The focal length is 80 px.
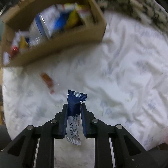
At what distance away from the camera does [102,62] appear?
0.172 metres

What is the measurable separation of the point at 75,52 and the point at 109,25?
0.142 metres

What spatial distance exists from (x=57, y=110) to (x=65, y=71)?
0.094 m

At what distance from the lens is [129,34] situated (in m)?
0.152

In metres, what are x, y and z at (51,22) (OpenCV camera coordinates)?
(-0.050, -0.105, 0.097)

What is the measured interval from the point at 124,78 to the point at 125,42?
9.0 cm

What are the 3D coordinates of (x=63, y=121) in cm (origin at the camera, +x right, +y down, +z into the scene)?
(-2.0, 3.9, 7.4)

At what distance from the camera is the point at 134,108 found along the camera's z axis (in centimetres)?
13.4

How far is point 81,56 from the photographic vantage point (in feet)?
0.597

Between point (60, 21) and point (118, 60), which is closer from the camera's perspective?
point (60, 21)

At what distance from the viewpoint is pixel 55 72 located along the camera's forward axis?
187 mm

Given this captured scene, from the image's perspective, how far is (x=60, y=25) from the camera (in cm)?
11.5

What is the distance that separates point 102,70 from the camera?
0.169 meters

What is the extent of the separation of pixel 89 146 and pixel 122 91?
0.138m

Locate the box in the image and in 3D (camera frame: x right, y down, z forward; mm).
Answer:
(56, 49), at (-65, -86, 173)

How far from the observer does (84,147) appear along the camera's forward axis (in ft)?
0.448

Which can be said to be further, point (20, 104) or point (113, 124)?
point (20, 104)

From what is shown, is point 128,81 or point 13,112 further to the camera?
point 13,112
